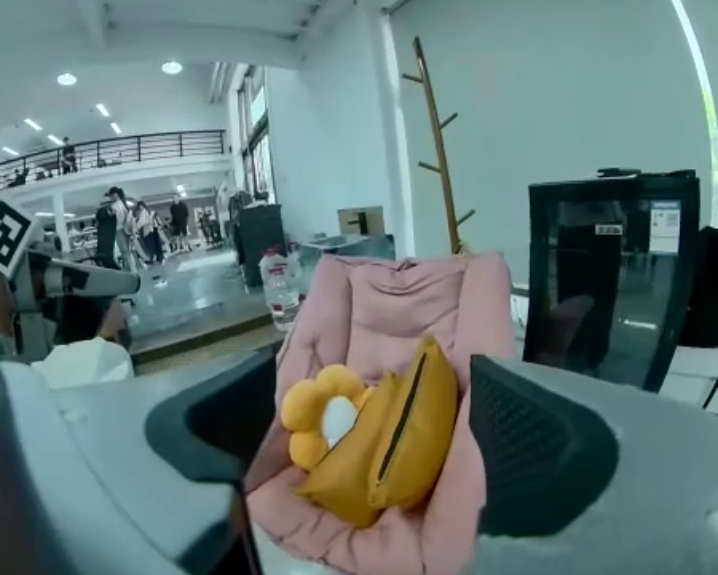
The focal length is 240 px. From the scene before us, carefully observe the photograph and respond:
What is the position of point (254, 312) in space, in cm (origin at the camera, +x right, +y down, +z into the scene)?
(-91.2, 23.5, 206.1)

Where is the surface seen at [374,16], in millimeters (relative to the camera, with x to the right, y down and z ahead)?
(83, -1927, 1072)

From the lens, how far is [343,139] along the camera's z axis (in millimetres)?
1695

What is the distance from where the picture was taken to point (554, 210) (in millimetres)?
423

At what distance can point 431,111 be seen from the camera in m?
0.73

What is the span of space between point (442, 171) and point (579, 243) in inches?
21.68

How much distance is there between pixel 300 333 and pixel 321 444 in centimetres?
32.1

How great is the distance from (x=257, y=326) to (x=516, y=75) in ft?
8.07

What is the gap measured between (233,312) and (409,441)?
2.06 meters

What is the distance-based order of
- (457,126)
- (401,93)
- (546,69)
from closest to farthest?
(546,69) < (457,126) < (401,93)

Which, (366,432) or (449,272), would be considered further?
(449,272)

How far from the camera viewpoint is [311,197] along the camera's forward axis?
2.38 m

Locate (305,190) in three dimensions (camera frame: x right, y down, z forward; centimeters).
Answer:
(-59.8, -104.0, 246.0)

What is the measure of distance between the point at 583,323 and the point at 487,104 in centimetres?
116.4

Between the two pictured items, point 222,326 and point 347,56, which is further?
point 222,326

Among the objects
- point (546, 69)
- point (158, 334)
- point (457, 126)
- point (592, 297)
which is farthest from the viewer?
point (158, 334)

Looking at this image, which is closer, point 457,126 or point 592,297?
point 592,297

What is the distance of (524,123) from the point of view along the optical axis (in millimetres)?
847

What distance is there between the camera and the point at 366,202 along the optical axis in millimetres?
1720

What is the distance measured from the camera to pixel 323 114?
1.78 m

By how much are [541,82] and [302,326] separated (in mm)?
1471

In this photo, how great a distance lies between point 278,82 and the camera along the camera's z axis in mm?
2255

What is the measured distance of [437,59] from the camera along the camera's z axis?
1009 millimetres
